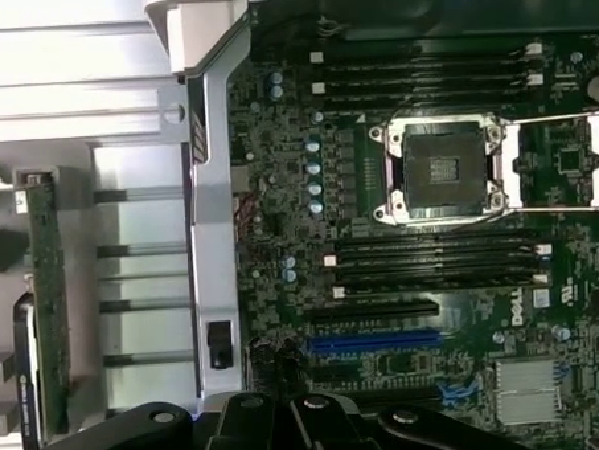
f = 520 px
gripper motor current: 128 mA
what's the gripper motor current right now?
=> 128 mA
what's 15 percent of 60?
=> 9
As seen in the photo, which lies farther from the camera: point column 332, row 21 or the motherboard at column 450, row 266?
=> motherboard at column 450, row 266
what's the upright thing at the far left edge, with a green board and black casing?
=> a computer expansion card, likely a graphics card
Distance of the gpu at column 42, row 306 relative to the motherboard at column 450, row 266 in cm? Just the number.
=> 26.8
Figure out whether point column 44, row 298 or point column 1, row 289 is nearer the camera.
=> point column 44, row 298
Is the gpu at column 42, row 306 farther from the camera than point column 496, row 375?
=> No
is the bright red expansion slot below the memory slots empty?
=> There's no bright red slot there; the colored one is blue, and it looks empty.
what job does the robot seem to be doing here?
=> Looks like it's assembling or servicing a desktop computer, maybe fitting or removing a card.
